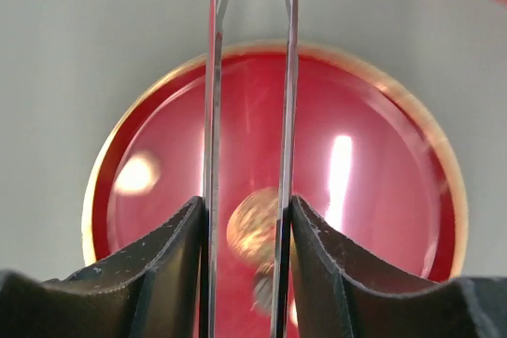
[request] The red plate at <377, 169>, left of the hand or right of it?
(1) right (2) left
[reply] (1) right
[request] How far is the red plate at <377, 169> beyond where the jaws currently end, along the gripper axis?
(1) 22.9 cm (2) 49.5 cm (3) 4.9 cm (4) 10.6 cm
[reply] (4) 10.6 cm
